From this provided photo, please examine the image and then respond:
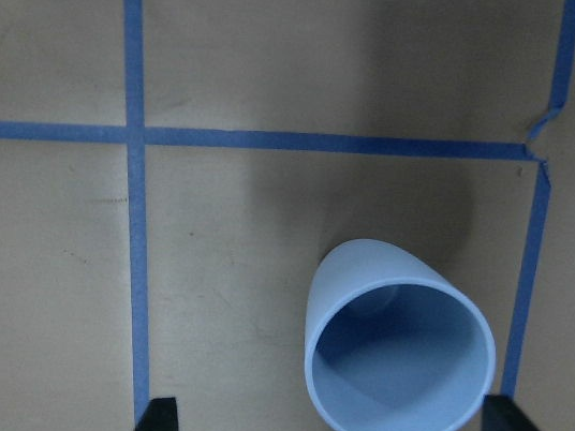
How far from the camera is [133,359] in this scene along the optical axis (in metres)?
0.316

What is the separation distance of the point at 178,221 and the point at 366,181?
113 mm

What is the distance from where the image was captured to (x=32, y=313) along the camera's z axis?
30.7cm

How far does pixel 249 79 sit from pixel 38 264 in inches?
6.59

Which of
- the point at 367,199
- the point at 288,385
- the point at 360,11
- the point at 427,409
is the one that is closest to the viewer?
the point at 427,409

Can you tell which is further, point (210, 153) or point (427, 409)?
point (210, 153)

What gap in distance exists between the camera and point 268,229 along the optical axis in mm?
297

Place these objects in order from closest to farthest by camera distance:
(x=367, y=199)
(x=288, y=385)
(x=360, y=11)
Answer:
(x=360, y=11), (x=367, y=199), (x=288, y=385)

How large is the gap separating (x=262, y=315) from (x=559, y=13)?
24.2cm

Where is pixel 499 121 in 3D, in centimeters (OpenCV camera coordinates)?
(12.1, -5.4, 28.2)

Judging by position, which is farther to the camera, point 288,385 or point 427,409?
point 288,385

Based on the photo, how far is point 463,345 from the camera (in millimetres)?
229

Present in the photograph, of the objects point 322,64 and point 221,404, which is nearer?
point 322,64

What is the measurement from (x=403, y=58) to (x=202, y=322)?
0.646 feet

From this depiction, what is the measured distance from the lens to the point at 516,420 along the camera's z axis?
0.126 meters

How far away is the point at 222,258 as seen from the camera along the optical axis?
0.301 meters

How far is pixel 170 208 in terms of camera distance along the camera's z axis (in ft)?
0.960

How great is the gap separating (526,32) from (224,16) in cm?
16.5

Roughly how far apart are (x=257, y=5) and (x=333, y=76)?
55 mm

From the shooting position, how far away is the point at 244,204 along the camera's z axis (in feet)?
0.960

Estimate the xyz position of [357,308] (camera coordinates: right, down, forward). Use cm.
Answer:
(4.3, 5.7, 30.5)

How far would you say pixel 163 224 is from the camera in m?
0.295

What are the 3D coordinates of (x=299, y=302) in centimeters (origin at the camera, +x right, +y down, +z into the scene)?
(0.8, 5.4, 30.8)
